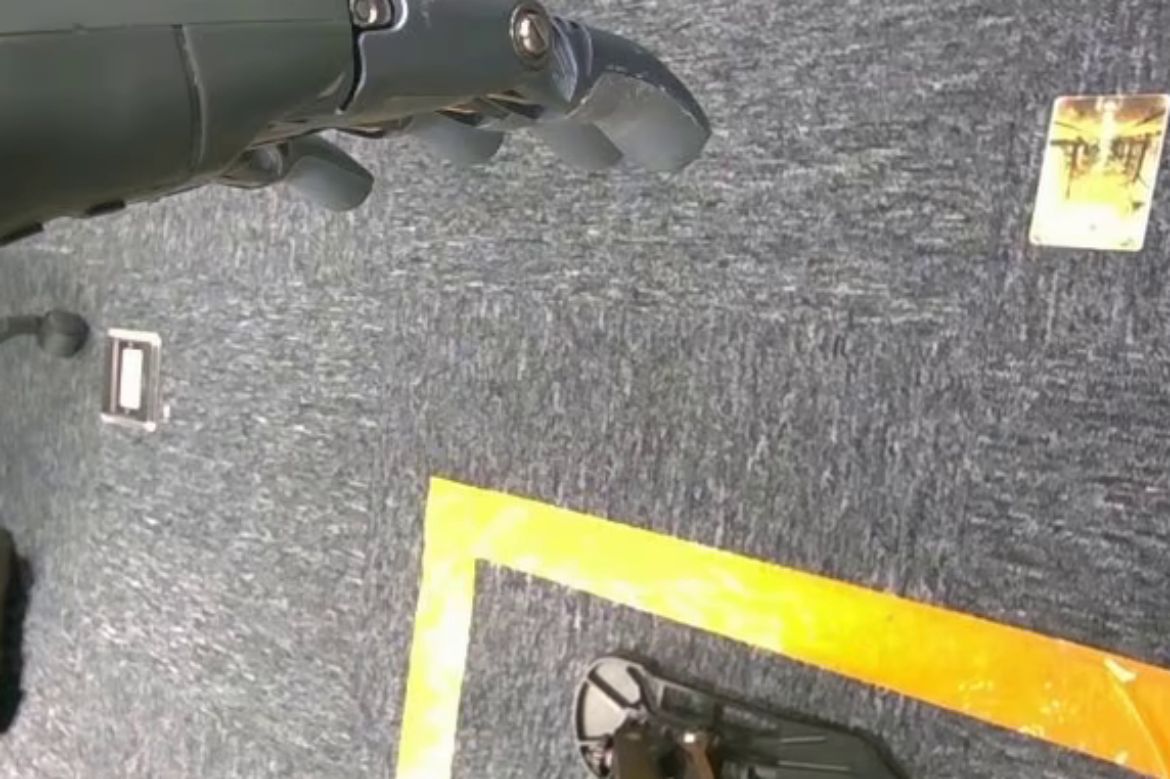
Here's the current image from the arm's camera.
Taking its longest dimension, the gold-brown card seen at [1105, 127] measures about 0.082 meters.
